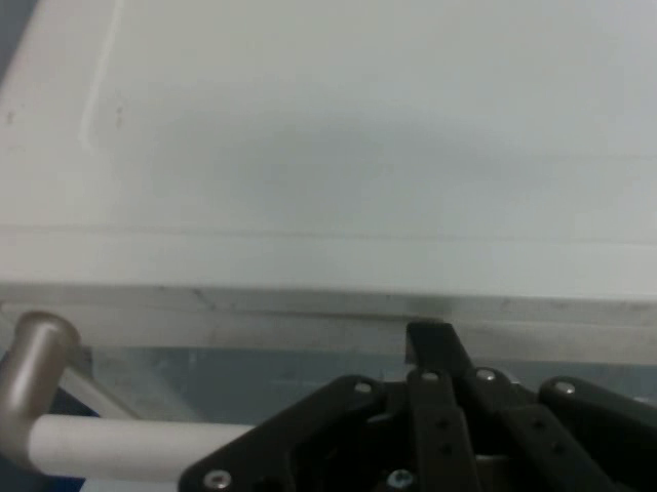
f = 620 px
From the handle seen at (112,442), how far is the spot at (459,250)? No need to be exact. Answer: 13 cm.
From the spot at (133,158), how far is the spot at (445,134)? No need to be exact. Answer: 11 cm.
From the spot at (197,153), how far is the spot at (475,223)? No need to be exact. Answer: 10 cm.
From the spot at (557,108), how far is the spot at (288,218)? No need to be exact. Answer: 11 cm.
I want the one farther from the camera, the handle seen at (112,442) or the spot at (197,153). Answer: The spot at (197,153).
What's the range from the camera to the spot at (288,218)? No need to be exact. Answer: 21 cm.
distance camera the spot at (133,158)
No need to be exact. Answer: 23 cm.
